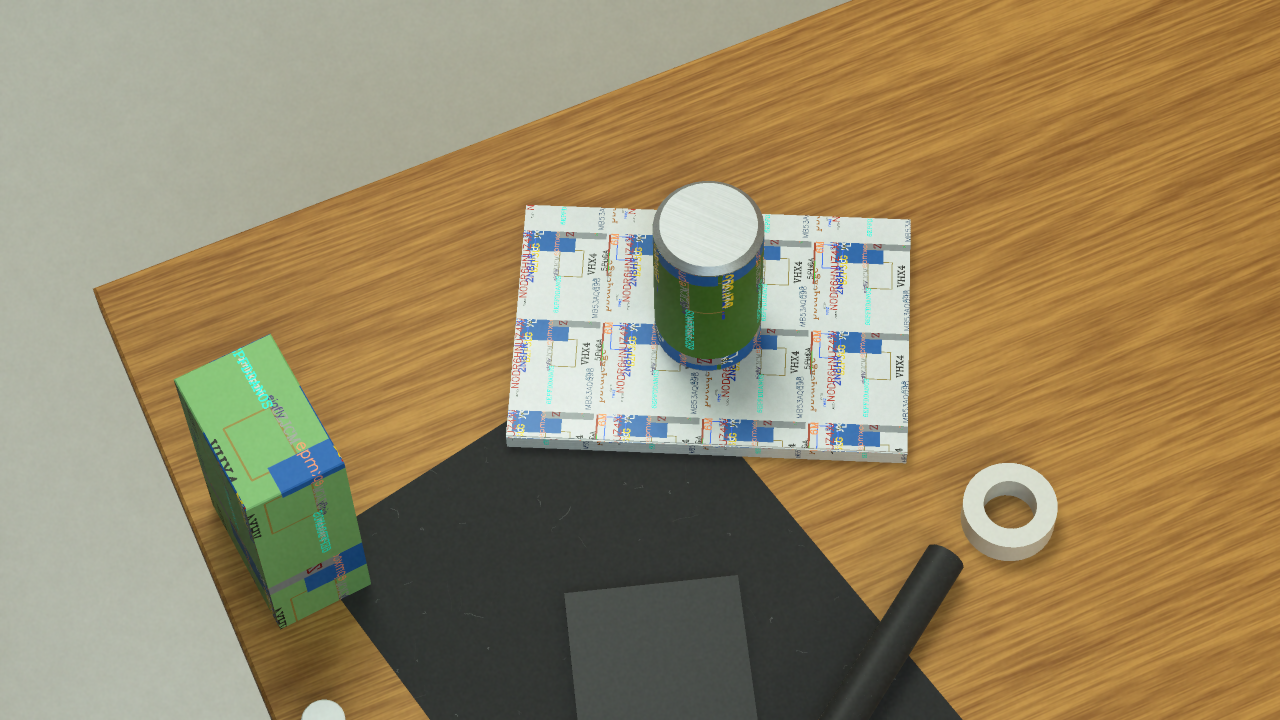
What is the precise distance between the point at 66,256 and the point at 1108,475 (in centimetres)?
127.7

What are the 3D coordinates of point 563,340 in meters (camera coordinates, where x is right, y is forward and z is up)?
(-0.048, 1.872, 0.012)

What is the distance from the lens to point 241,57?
9.540ft

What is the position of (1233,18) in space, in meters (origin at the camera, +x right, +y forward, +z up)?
(0.394, 2.000, 0.227)

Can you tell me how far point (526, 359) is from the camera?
1866 mm

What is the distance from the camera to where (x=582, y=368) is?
6.109ft

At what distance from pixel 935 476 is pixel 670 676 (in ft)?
0.691

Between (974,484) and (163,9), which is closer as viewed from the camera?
(974,484)

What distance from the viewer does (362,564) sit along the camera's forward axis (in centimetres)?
177.9

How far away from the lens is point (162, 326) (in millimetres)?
1897

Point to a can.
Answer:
(708, 275)

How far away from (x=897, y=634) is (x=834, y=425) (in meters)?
0.149

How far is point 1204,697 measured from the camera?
1763 mm

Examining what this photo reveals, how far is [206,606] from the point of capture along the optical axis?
262.4cm

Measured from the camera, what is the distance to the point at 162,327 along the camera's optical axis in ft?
6.222

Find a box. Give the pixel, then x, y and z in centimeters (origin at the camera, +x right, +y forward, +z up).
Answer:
[275, 480], at (-20.1, 166.3, -6.7)

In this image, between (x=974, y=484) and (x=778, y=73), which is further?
(x=778, y=73)

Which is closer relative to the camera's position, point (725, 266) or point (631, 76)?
point (725, 266)

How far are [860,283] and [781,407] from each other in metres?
0.102
